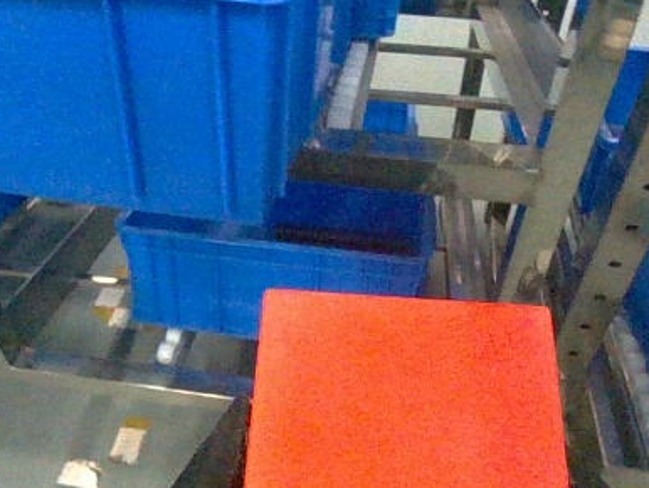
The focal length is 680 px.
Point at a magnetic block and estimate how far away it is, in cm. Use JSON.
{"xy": [402, 438], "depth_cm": 7.5}
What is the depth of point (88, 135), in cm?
44.7
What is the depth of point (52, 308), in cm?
106.0
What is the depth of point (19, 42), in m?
0.413
